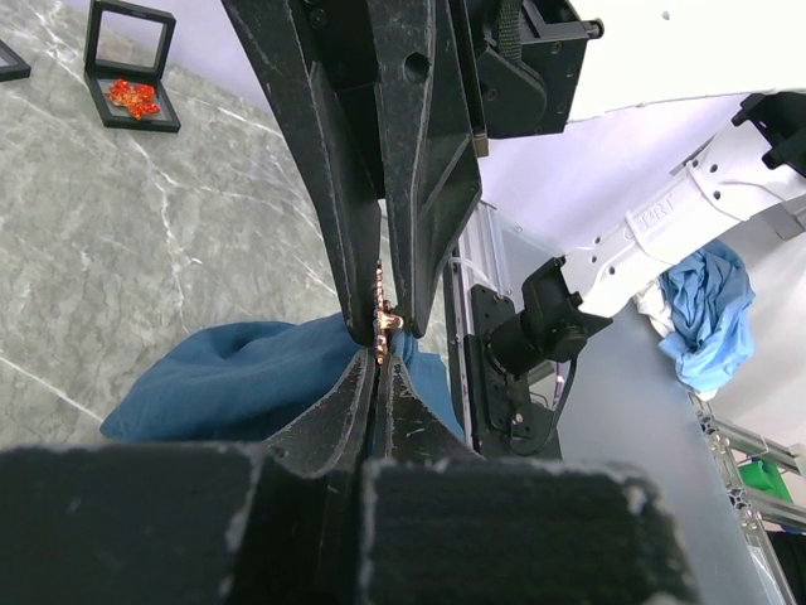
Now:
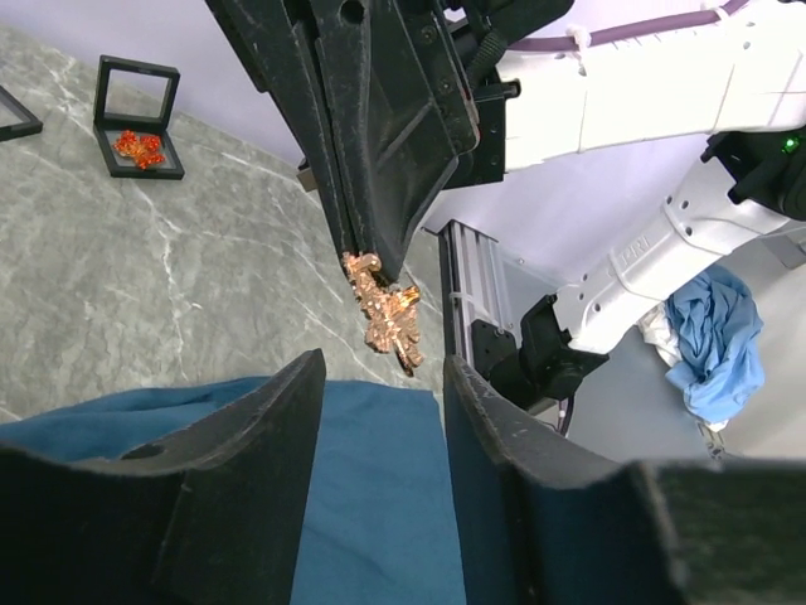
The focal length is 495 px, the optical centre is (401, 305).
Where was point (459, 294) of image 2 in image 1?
[458, 259]
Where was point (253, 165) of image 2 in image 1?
[251, 122]
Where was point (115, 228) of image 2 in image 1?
[110, 179]
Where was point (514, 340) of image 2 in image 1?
[513, 306]
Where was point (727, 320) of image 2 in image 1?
[720, 291]
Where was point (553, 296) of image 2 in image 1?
[561, 259]
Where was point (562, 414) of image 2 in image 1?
[560, 379]
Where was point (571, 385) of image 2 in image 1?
[574, 347]
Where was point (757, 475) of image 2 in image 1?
on the gripper
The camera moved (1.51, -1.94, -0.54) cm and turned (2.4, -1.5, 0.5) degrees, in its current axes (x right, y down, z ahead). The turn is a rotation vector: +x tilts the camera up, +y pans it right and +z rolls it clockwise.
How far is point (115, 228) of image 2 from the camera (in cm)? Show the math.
Match in image 1: (110, 179)
Lens distortion: small
Without the rotation = (110, 179) rotated by (-2.4, 1.5, -0.5) degrees = (129, 205)
Parallax in y = 205 - 228 = -23 px
Pixels from centre = 205 - 305 = -100 px
Depth = (focal length * move down - pixels from centre * move ahead) / parallax = (495 * (-1.94) - (-100) * (-0.54)) / (-23) = (-960.3 - 54) / (-23) = -1014.3 / (-23) = 44.1 cm
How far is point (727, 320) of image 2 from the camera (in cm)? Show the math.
Match in image 1: (720, 291)
Lens distortion: small
Without the rotation = (720, 291) rotated by (-2.4, 1.5, -0.5) degrees = (738, 309)
Parallax in x = 738 - 727 = 11 px
Pixels from centre = 738 - 401 = 337 px
Depth = (focal length * move right - pixels from centre * move ahead) / parallax = (495 * 1.51 - 337 * (-0.54)) / 11 = (747.45 - (-181.98)) / 11 = 929.43 / 11 = 84.5 cm
